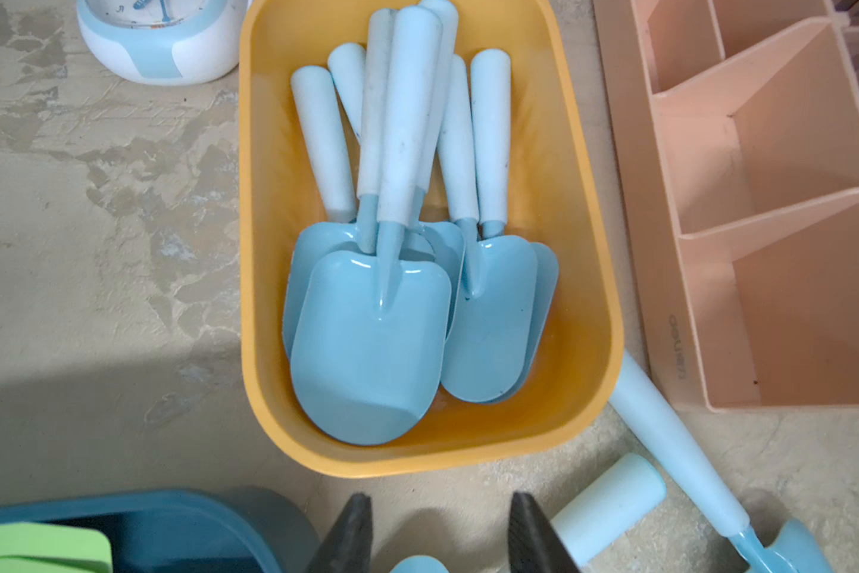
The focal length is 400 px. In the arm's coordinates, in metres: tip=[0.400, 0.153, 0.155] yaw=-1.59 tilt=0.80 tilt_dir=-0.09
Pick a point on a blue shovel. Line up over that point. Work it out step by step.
Blue shovel: at (366, 357)
Going straight down, the gripper lands at: (424, 481)
Offset right in the picture ≈ -0.031 m
Offset up in the picture ≈ 0.055 m
Picture right, in the arm's axes = (cos(yaw), sin(yaw)) = (cos(-1.59), sin(-1.59)) = (-0.019, -1.000)
Picture up, in the arm's axes = (-sin(yaw), cos(yaw)) = (1.000, -0.019)
Move = offset right × picture right + offset up × picture up = -0.031 × (-0.019, -1.000) + 0.055 × (1.000, -0.019) = (0.056, 0.030) m
Target = tip + move = (0.400, 0.153) + (0.056, 0.030) = (0.456, 0.183) m
Length of the move = √(0.056² + 0.030²) = 0.064 m
Already lined up (within 0.02 m)? 0.064 ≥ 0.02, so no
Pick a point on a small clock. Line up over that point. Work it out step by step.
Small clock: at (164, 0)
Going straight down, the gripper lands at: (424, 481)
Offset right in the picture ≈ -0.170 m
Offset up in the picture ≈ 0.260 m
Picture right, in the arm's axes = (cos(yaw), sin(yaw)) = (cos(-1.59), sin(-1.59)) = (-0.019, -1.000)
Picture up, in the arm's axes = (-sin(yaw), cos(yaw)) = (1.000, -0.019)
Move = offset right × picture right + offset up × picture up = -0.170 × (-0.019, -1.000) + 0.260 × (1.000, -0.019) = (0.263, 0.165) m
Target = tip + move = (0.400, 0.153) + (0.263, 0.165) = (0.663, 0.318) m
Length of the move = √(0.263² + 0.165²) = 0.310 m
Already lined up (within 0.02 m)? 0.310 ≥ 0.02, so no
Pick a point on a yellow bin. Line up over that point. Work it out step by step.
Yellow bin: at (311, 12)
Going straight down, the gripper lands at: (424, 481)
Offset right in the picture ≈ -0.073 m
Offset up in the picture ≈ 0.235 m
Picture right, in the arm's axes = (cos(yaw), sin(yaw)) = (cos(-1.59), sin(-1.59)) = (-0.019, -1.000)
Picture up, in the arm's axes = (-sin(yaw), cos(yaw)) = (1.000, -0.019)
Move = offset right × picture right + offset up × picture up = -0.073 × (-0.019, -1.000) + 0.235 × (1.000, -0.019) = (0.236, 0.069) m
Target = tip + move = (0.400, 0.153) + (0.236, 0.069) = (0.636, 0.222) m
Length of the move = √(0.236² + 0.069²) = 0.246 m
Already lined up (within 0.02 m)? 0.246 ≥ 0.02, so no
